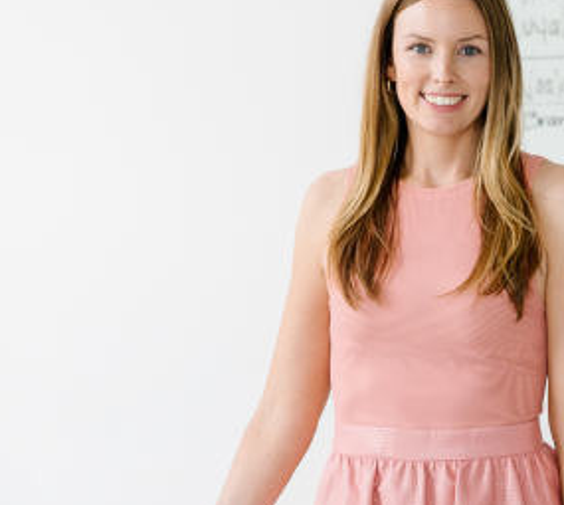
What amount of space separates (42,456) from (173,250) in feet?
1.87

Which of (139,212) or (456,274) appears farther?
(139,212)

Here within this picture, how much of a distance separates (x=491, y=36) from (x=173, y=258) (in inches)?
54.2

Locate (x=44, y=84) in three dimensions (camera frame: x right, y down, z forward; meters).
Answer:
(-0.53, -0.37, 3.12)

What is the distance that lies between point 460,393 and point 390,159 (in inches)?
13.4

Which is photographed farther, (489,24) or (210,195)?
(210,195)

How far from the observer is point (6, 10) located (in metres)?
3.15

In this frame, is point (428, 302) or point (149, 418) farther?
point (149, 418)

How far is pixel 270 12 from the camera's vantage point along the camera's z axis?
2.97m

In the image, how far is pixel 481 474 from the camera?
67.6 inches

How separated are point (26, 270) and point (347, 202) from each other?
4.80 feet

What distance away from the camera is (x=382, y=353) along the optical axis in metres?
1.76

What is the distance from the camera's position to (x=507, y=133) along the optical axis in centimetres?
179

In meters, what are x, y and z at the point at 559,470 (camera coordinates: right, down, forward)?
(0.36, 0.28, 1.76)

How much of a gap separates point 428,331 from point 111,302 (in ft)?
4.76

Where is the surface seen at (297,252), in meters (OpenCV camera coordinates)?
(0.02, 0.00, 1.88)

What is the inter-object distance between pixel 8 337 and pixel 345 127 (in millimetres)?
913

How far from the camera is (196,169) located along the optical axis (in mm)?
3015

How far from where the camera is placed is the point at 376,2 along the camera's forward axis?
9.50 ft

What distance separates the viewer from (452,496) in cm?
171

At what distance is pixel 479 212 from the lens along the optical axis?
1.76m
